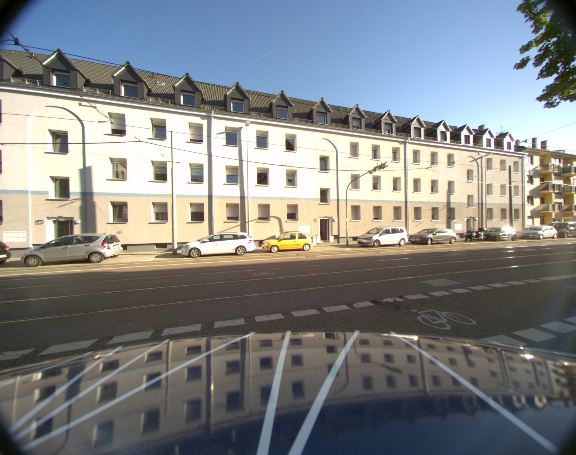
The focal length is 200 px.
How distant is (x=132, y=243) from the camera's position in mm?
14362

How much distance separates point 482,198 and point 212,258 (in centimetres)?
3123

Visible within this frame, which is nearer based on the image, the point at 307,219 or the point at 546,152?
the point at 307,219

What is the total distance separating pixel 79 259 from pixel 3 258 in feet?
13.5

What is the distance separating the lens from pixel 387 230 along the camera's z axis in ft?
53.6

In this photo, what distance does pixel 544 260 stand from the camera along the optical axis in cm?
863

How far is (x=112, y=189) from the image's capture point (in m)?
14.0

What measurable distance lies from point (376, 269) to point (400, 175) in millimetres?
17267

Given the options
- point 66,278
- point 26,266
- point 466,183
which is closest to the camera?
point 66,278

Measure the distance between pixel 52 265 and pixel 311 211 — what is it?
17.1m

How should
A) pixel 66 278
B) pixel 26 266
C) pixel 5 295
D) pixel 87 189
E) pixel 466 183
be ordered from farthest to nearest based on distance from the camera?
pixel 466 183
pixel 87 189
pixel 26 266
pixel 66 278
pixel 5 295

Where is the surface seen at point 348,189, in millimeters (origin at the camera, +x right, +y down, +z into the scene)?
(5671, -3830, 19359)

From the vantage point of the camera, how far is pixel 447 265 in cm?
816

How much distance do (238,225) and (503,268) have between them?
15092 millimetres

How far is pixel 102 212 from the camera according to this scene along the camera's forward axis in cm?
1383

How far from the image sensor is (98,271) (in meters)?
9.16

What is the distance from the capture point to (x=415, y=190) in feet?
71.2

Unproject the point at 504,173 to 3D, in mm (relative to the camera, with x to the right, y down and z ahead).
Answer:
(27440, -7197, 25808)

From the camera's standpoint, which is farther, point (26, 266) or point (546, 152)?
point (546, 152)

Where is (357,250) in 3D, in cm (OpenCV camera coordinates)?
(500, 151, 1472)

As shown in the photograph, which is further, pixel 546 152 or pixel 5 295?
pixel 546 152

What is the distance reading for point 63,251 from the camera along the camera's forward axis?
10.5 m

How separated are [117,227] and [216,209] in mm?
6661
